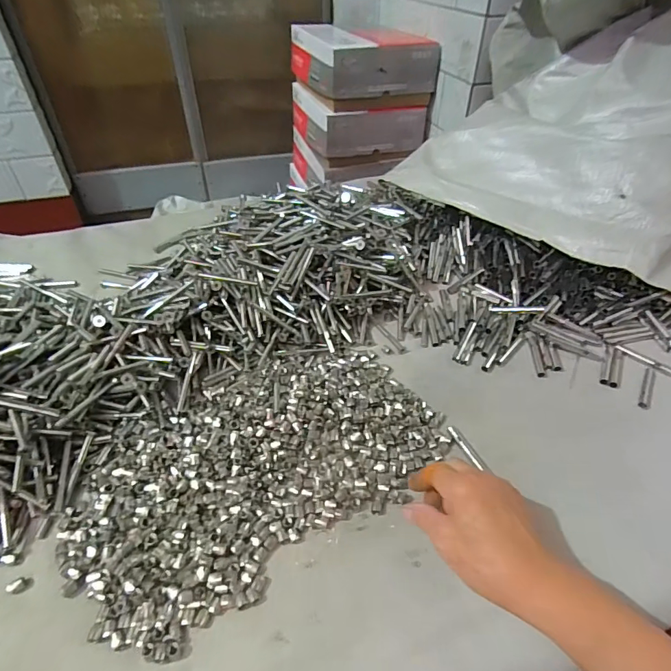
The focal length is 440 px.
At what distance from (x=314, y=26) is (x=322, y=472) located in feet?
4.714

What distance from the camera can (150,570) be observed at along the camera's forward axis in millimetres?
366

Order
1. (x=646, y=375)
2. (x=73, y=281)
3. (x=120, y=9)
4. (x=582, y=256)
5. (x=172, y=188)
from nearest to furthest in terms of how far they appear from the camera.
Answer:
(x=646, y=375) < (x=582, y=256) < (x=73, y=281) < (x=120, y=9) < (x=172, y=188)

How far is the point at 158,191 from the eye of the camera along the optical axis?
5.210 feet

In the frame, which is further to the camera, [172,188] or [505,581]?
[172,188]

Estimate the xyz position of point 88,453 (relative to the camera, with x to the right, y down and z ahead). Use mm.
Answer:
(-254, 121, 450)

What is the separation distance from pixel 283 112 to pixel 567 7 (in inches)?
43.49

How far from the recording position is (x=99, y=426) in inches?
18.72

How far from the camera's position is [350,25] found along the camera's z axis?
138.1 cm

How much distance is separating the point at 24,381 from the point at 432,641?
0.465 meters

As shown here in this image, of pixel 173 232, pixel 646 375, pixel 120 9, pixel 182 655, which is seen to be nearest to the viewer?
pixel 182 655

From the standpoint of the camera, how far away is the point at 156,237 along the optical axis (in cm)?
76.8

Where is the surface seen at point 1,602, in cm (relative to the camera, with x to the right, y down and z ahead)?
(-27.7, 22.1, 36.3)

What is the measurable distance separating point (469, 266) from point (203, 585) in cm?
54.1

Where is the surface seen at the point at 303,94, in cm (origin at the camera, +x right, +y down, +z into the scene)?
(-9.3, -70.6, 128.0)

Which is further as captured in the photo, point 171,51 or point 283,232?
point 171,51

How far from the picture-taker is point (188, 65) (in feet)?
4.517

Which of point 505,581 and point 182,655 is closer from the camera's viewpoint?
point 505,581

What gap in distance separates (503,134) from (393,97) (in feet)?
1.761

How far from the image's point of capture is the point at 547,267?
0.641 m

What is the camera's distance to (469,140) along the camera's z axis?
74.0 centimetres

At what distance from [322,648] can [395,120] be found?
1.184 meters

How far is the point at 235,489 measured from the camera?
419 mm
